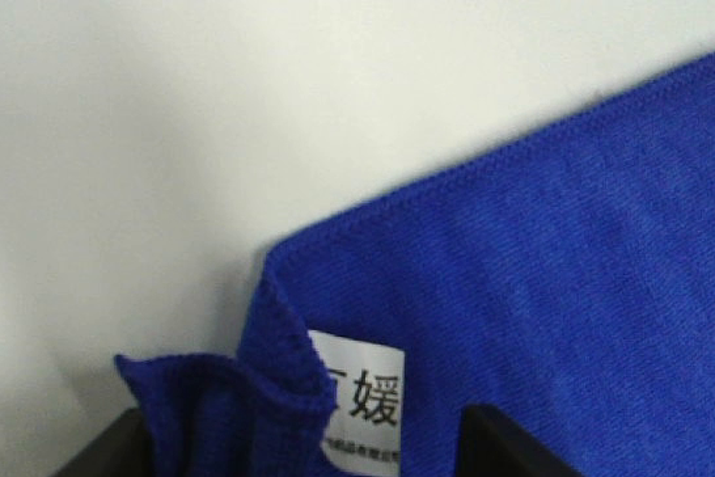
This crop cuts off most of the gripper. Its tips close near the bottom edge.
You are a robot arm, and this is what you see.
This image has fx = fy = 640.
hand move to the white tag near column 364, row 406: 1.2 cm to the right, 0.5 cm up, 0.9 cm forward
